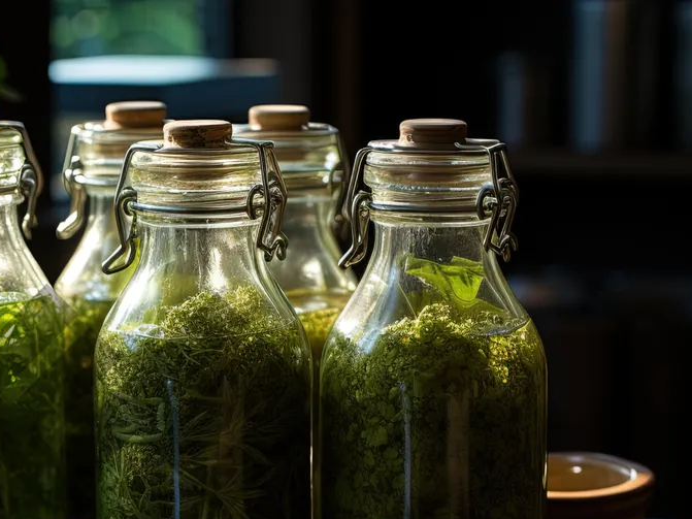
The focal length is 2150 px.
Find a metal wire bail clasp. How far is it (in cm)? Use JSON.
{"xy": [498, 203], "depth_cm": 84.1}
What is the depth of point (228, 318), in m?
0.860
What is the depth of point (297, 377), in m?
0.870
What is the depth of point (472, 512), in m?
0.845
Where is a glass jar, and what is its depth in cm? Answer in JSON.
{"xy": [434, 414], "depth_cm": 83.7}
